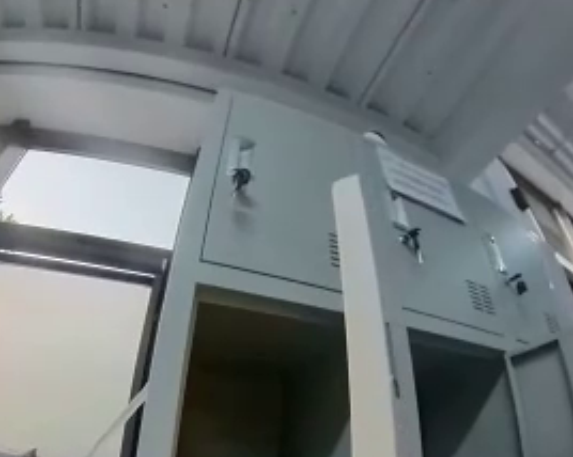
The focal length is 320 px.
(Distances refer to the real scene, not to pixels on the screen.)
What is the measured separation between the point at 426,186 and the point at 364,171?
0.568ft

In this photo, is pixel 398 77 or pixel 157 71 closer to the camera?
pixel 157 71

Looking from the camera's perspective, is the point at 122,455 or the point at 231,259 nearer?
the point at 231,259

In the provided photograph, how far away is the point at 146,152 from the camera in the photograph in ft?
5.143

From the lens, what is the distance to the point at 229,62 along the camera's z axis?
155.3 centimetres

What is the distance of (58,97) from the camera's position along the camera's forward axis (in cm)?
132.5

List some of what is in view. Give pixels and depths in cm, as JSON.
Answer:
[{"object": "open locker", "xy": [259, 421], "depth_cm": 62.6}]

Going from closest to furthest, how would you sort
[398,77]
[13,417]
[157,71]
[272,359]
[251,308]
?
1. [251,308]
2. [272,359]
3. [13,417]
4. [157,71]
5. [398,77]

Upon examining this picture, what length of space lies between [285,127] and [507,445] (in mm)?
703

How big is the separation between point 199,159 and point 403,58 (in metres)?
1.523

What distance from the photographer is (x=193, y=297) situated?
13.33 inches

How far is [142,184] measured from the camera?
1492 millimetres

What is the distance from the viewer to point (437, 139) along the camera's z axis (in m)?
1.867

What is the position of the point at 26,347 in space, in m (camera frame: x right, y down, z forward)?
(-0.946, 0.363, 0.910)

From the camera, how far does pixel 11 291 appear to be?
38.98 inches

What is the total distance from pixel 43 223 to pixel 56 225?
2.35 inches

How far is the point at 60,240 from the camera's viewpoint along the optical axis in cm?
106.3

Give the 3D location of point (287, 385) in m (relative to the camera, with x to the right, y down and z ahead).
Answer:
(0.006, 0.349, 0.666)
